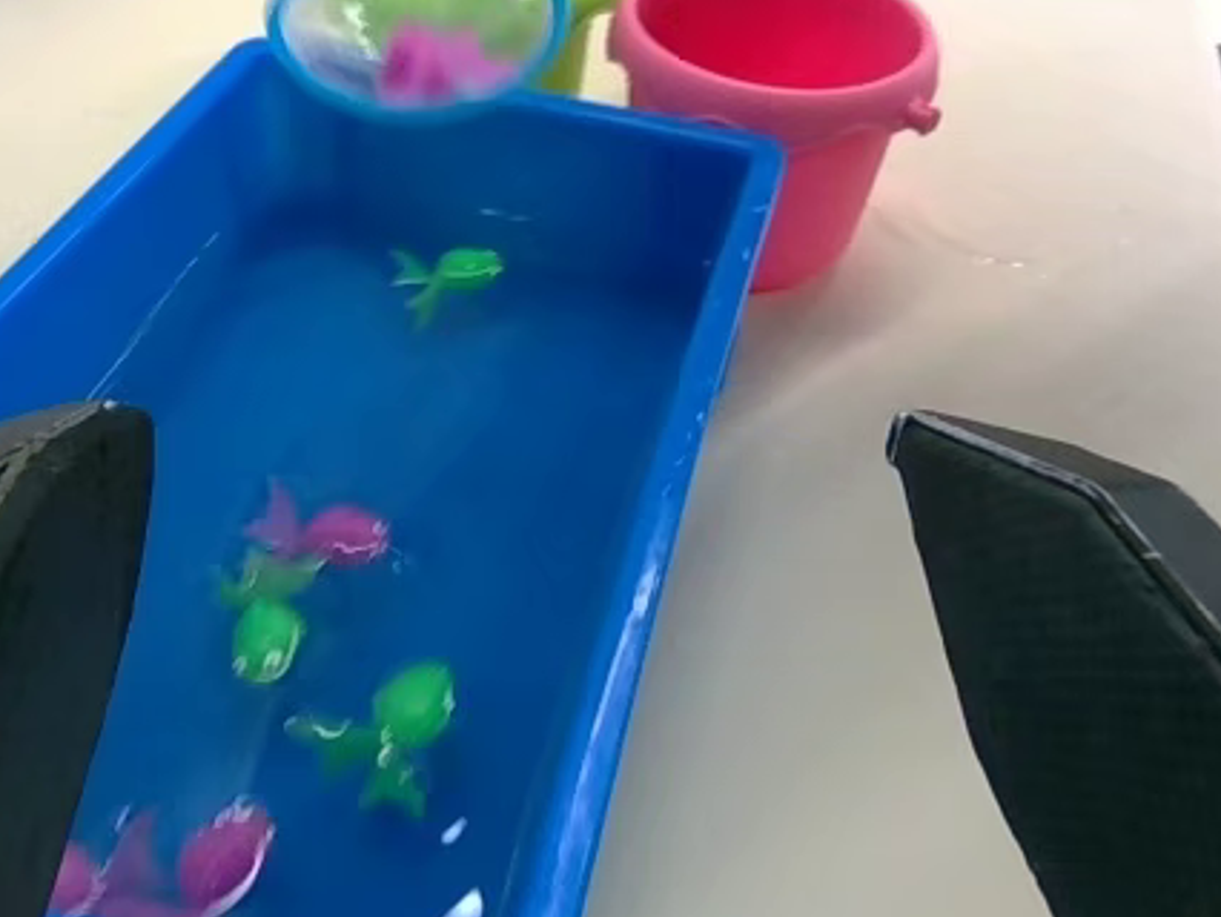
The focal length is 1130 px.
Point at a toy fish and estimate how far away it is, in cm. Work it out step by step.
Pixel: (417, 703)
Edges: (373, 712), (418, 817)
Span in the image = sqrt((418 - 373)^2 + (817 - 712)^2) = 114 px
Real span: about 2.8 cm
Depth = focal length * real span / span in the image = 1130 * 2.8 / 114 = 27.8 cm
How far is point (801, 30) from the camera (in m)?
0.437
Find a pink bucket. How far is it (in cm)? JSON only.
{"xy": [798, 50], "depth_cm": 44.0}
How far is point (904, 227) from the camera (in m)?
0.464
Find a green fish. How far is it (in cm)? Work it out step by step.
Pixel: (270, 631)
Edges: (249, 680), (280, 603)
Span in the image = sqrt((280 - 249)^2 + (680 - 603)^2) = 83 px
Real span: about 2.1 cm
Depth = focal length * real span / span in the image = 1130 * 2.1 / 83 = 28.6 cm
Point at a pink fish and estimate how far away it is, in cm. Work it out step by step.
Pixel: (345, 537)
Edges: (265, 516), (382, 553)
Span in the image = sqrt((382 - 265)^2 + (553 - 516)^2) = 123 px
Real span: about 3.7 cm
Depth = focal length * real span / span in the image = 1130 * 3.7 / 123 = 34.0 cm
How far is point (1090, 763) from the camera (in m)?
0.073
